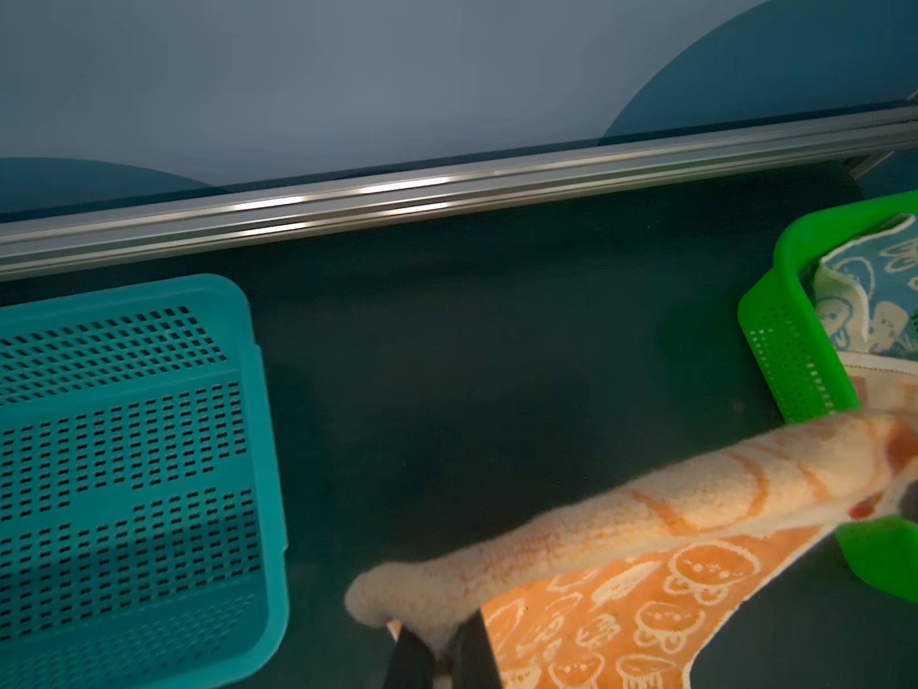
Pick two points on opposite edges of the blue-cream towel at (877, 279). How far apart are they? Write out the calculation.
True size ≈ 12.1 cm
Opposite edges: (869, 353), (884, 228)
Size in pixels = √((884 − 869)² + (353 − 228)²) = 126 px
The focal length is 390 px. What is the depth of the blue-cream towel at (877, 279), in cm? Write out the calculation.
Depth = focal length × true size / size in pixels = 390 × 12.1 / 126 = 37.5 cm
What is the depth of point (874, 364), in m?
0.37
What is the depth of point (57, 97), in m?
0.27
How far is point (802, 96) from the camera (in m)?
0.42
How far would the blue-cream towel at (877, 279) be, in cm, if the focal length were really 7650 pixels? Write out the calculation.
Depth = focal length × true size / size in pixels = 7650 × 12.1 / 126 = 734.6 cm
